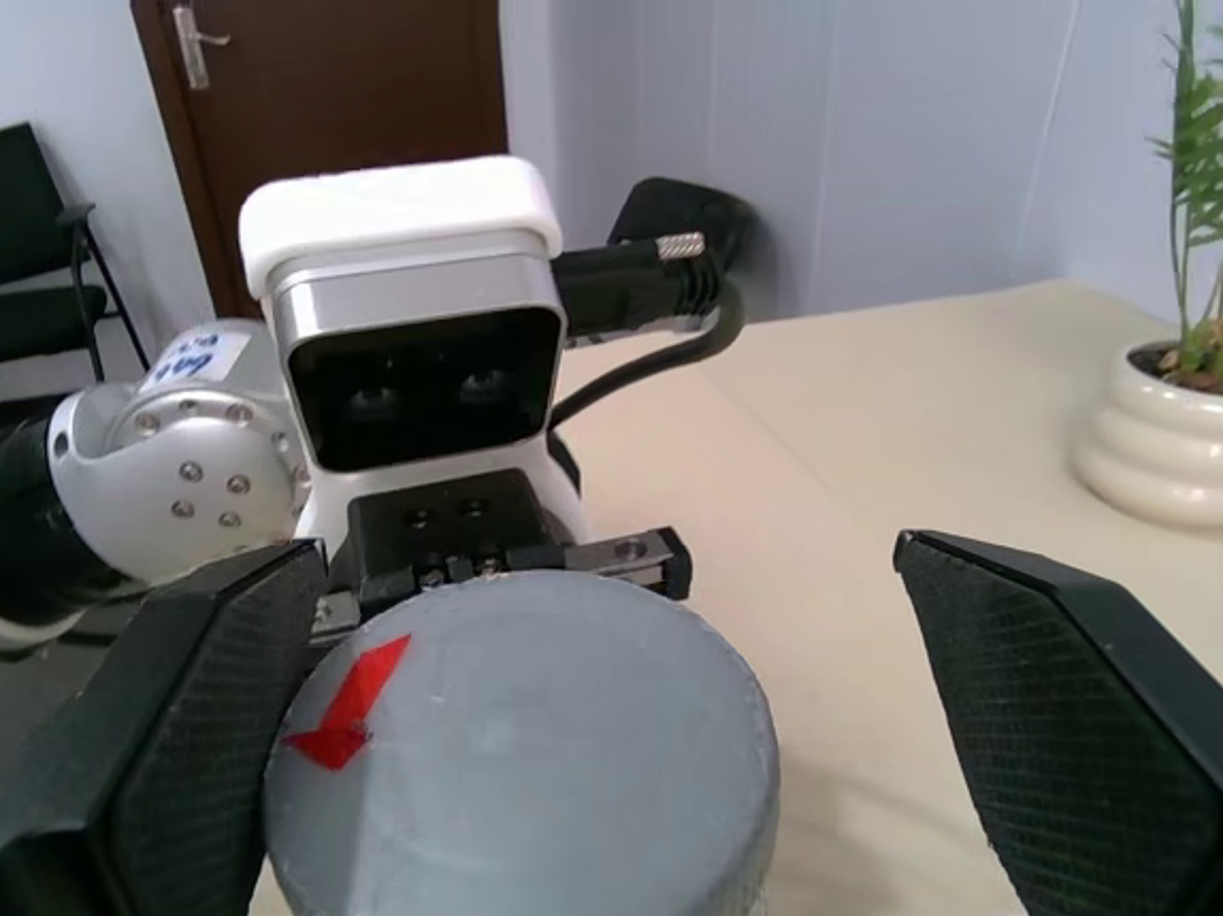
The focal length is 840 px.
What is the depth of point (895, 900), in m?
0.265
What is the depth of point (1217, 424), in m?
0.426
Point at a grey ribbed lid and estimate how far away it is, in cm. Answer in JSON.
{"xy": [544, 840], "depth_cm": 6.8}
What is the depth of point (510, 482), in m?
0.156
